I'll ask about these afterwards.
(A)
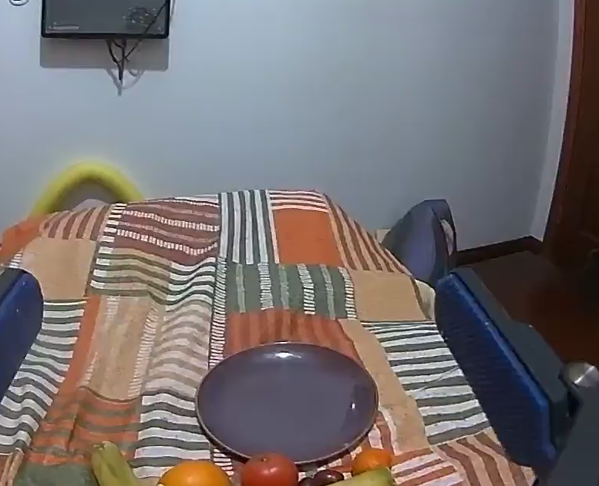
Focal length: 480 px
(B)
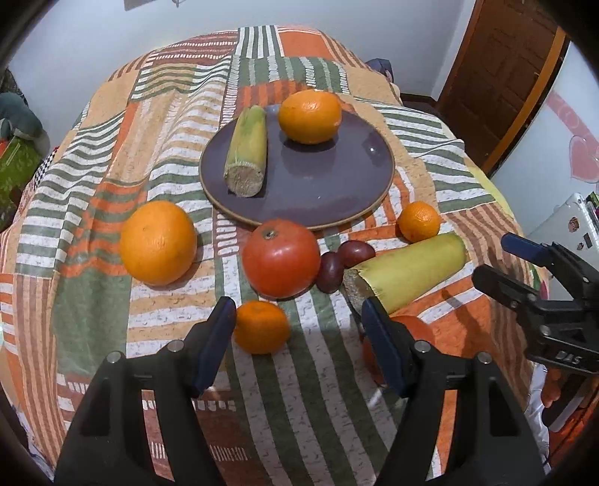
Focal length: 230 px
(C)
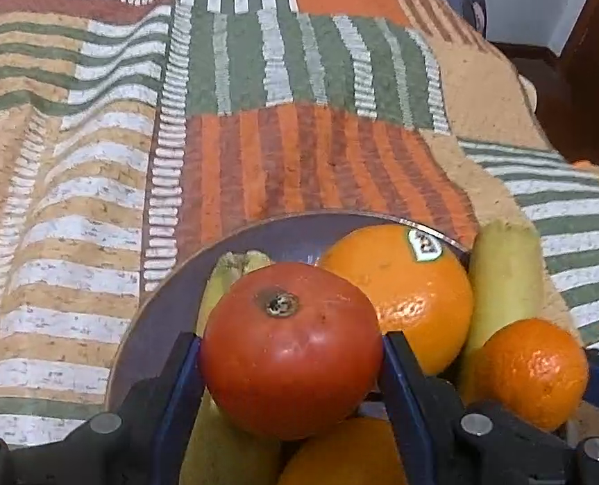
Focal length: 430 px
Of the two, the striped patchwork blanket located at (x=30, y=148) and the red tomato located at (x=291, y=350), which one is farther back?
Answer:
The striped patchwork blanket.
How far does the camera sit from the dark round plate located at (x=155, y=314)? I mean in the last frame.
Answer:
That's 17 centimeters.
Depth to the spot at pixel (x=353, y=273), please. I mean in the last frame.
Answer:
Maybe 15 centimeters.
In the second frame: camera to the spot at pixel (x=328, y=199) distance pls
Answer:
That's 20 centimeters.
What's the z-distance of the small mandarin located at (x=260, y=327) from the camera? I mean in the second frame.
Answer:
I'd estimate 12 centimeters.
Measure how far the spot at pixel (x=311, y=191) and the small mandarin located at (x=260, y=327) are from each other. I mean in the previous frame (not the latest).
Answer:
Estimated: 13 centimeters.
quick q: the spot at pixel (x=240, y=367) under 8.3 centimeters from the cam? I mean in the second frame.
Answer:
no
